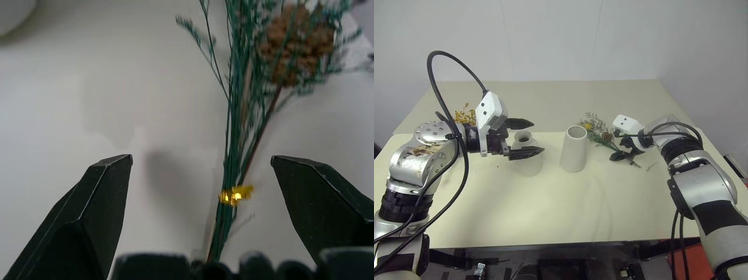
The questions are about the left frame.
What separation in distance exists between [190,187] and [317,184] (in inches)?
2.81

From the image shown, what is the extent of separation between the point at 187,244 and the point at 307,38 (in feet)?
0.454

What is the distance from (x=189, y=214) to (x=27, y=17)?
0.468 ft

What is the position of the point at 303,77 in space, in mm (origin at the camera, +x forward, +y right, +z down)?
(143, 75, -39)

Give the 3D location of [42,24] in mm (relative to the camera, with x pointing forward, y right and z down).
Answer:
(130, -81, -65)

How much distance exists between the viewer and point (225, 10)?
14.1 cm

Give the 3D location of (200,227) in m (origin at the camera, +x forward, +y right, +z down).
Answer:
(0.130, 0.009, 0.050)

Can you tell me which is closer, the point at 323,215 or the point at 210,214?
the point at 323,215

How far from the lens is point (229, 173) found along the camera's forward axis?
13.4cm

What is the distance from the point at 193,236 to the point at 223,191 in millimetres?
30

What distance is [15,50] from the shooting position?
12.6cm

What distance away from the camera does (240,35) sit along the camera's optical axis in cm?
13.9

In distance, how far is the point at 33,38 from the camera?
0.128m

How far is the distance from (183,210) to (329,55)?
13.3 centimetres

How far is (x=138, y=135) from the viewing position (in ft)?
0.424

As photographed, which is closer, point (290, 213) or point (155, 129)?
point (290, 213)

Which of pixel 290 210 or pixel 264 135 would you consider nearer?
pixel 290 210

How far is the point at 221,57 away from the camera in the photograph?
0.140 metres

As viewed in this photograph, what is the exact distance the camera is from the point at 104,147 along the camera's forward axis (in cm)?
12.6

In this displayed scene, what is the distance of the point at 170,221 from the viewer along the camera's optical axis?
0.418 feet

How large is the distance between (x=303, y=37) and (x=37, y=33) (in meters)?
0.154
